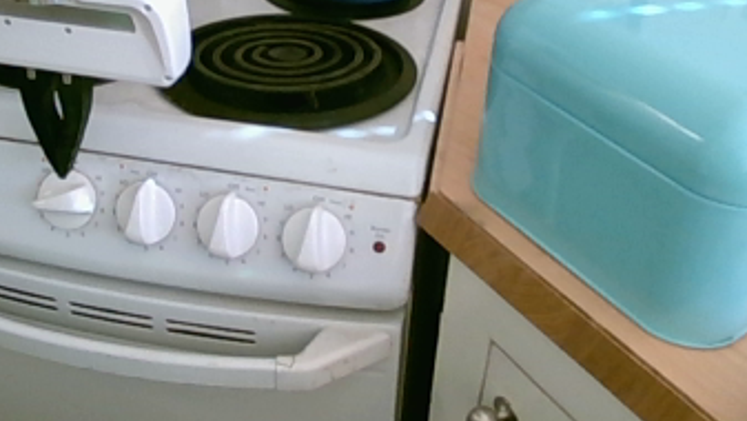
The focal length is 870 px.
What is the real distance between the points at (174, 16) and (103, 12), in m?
0.05
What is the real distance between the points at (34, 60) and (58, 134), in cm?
6.4
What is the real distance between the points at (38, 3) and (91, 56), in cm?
5.0
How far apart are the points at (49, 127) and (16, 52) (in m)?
0.07
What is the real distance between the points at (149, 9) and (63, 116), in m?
0.13
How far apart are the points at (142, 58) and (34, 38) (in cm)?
8.0
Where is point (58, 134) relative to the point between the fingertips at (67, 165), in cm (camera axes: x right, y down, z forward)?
0.1, -2.5, -2.7
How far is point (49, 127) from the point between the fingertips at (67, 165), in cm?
4.2
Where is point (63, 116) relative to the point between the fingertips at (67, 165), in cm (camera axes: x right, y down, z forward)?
0.6, -3.9, -3.5
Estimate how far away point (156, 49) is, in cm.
59.2
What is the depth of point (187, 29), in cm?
60.4
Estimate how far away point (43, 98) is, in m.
0.64
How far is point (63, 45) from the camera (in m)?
0.61
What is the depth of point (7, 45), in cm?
61.5
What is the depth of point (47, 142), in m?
0.66
